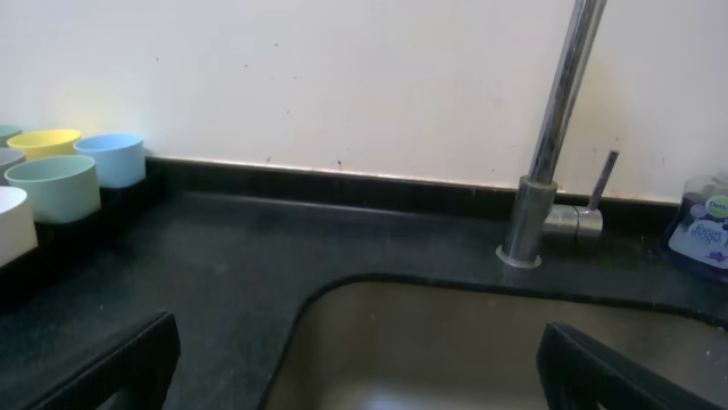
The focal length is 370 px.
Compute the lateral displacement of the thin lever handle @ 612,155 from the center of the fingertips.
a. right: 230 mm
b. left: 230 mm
a.
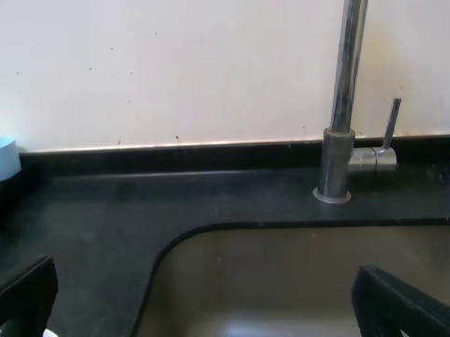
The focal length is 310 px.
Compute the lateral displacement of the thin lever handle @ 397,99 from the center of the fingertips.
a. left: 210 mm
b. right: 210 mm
b.
